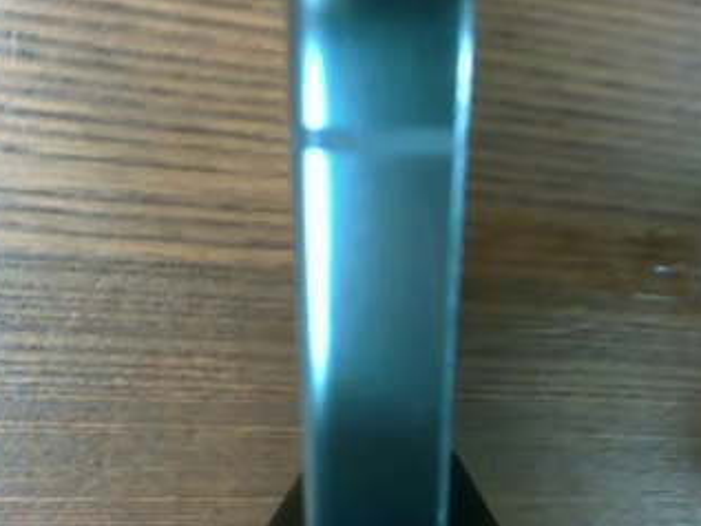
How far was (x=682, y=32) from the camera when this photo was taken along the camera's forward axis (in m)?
0.121

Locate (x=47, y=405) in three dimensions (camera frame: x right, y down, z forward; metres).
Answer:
(-0.051, 0.024, 0.125)

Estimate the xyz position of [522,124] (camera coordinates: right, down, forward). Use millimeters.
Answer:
(30, -24, 122)

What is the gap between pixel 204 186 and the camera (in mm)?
117

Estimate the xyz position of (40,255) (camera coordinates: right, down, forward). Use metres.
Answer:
(-0.049, -0.001, 0.117)

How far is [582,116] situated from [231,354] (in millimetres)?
74

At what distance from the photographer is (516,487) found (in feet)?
0.475

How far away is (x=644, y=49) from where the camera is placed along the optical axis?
0.121 m

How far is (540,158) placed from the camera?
124 millimetres

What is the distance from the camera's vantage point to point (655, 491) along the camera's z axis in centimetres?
15.1

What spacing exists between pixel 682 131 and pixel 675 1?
0.023 m

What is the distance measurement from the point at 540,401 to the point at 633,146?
0.052 metres

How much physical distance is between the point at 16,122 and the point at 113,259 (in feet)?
0.083

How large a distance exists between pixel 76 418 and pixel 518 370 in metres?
0.080

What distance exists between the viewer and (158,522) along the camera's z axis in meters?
0.135

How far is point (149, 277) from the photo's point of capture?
12.0cm

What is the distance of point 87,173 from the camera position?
0.374ft

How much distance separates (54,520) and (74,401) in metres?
0.024
